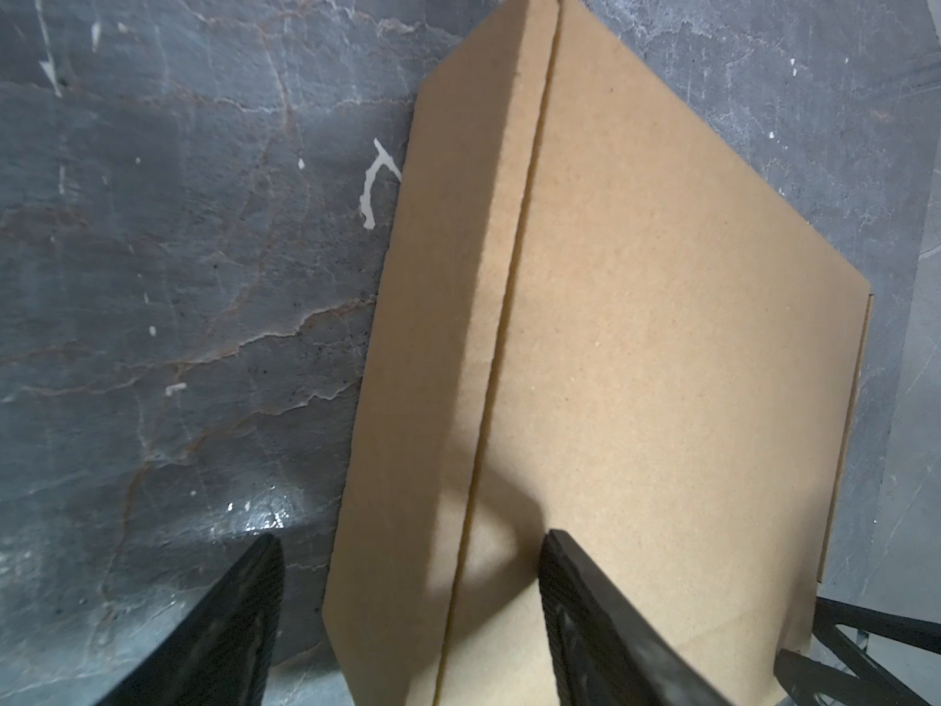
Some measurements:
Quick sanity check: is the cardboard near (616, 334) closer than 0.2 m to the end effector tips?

Yes

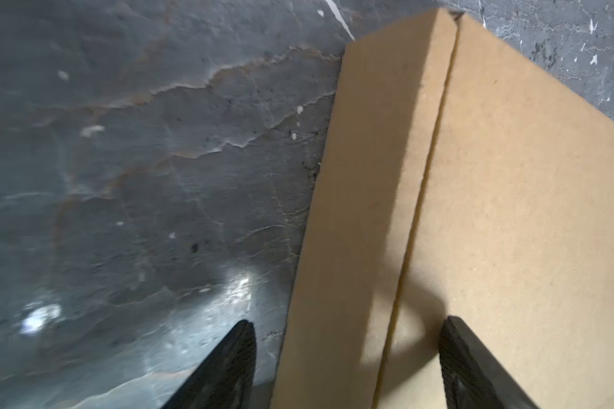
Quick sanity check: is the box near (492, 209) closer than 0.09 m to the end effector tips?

Yes

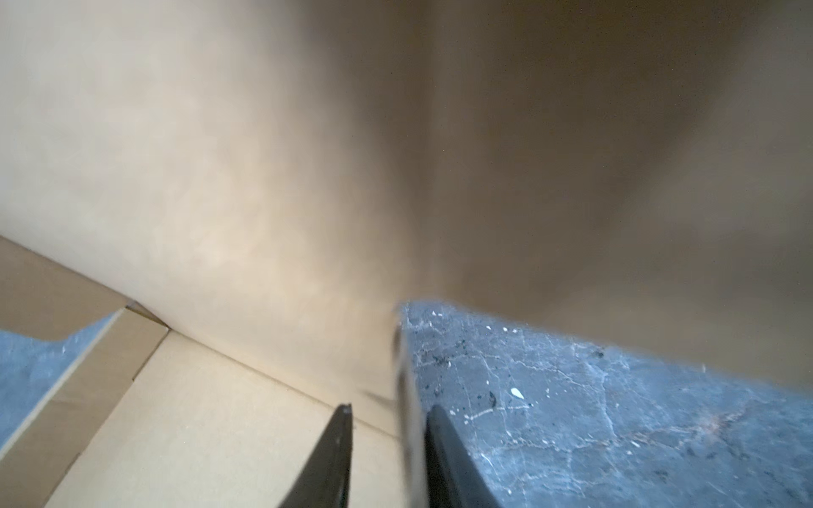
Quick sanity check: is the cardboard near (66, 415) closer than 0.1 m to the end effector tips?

No

